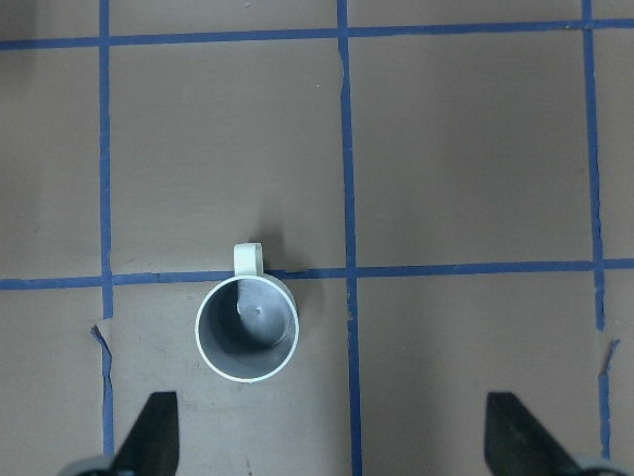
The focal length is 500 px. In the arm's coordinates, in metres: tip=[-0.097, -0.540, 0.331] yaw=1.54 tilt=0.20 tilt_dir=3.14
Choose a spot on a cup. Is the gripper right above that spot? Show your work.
Cup: pixel (246, 329)
Spot straight below the gripper: (307, 311)
Error right in the picture ~ -0.061 m
Error up in the picture ~ -0.017 m
Picture right, in the arm's axes = (cos(yaw), sin(yaw)) = (cos(1.54), sin(1.54)) = (0.031, 1.000)
Picture up, in the arm's axes = (-sin(yaw), cos(yaw)) = (-1.000, 0.031)
Move = error right * picture right + error up * picture up = -0.061 * (0.031, 1.000) + (-0.017) * (-1.000, 0.031) = (0.015, -0.062) m
Target = tip + move = (-0.097, -0.540) + (0.015, -0.062) = (-0.082, -0.602) m
Length of the move = sqrt(0.015**2 + (-0.062)**2) = 0.064 m
Lined up (within 0.02 m)? 0.064 >= 0.02, so no
